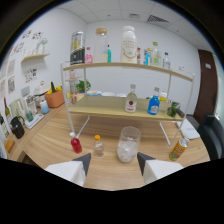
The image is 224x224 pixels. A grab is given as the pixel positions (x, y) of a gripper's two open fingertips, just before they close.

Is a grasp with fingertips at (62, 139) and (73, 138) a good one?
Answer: No

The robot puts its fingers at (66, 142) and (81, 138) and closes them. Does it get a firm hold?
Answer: Yes

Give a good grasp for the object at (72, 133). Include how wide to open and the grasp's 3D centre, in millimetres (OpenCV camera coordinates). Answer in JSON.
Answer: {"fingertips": [[67, 140], [81, 138]], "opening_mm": 59, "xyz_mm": [-145, 105, 303]}

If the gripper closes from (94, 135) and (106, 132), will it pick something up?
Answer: No

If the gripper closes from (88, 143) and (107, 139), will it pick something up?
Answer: No

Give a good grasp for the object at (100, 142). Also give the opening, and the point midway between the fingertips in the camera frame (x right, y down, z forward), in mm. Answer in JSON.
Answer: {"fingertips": [[88, 141], [108, 144]], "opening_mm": 73, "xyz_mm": [-50, 110, 297]}

